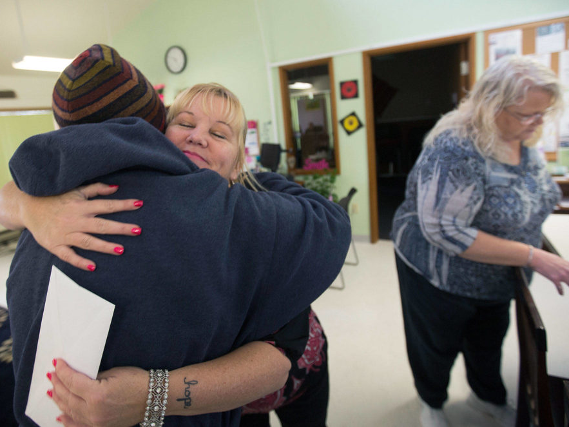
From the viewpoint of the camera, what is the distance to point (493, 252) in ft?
4.16

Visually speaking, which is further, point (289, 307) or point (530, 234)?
point (530, 234)

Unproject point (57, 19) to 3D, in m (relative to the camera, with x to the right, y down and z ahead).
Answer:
(-3.00, -2.57, 4.50)

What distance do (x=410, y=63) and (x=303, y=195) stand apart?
26.4 feet

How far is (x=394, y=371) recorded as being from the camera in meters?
2.17

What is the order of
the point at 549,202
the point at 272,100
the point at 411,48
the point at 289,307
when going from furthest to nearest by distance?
the point at 272,100
the point at 411,48
the point at 549,202
the point at 289,307

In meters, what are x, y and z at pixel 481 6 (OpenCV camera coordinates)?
(1.97, -2.07, 3.55)

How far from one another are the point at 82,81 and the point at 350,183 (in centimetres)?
414

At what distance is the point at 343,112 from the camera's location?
4353 millimetres

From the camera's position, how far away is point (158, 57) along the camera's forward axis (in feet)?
17.9

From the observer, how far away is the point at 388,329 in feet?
8.55

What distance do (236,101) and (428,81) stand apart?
792 centimetres

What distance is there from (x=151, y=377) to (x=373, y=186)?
4.11m

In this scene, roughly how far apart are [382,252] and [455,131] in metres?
2.96

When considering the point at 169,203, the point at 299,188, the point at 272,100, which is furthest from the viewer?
the point at 272,100

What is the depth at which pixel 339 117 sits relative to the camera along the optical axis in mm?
4387

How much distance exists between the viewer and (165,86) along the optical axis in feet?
18.0

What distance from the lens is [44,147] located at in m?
0.53

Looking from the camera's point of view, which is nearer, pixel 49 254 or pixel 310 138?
pixel 49 254

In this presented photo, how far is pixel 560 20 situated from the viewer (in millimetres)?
3294

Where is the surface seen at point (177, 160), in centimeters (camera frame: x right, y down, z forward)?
(-18, -9, 59)

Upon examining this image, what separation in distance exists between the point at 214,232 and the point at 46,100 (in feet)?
24.0

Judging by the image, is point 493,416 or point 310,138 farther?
point 310,138
